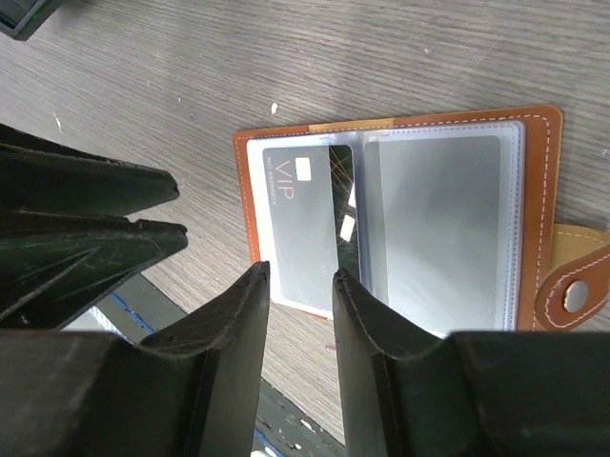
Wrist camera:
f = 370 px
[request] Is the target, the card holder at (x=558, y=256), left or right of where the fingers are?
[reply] From what I can see, right.
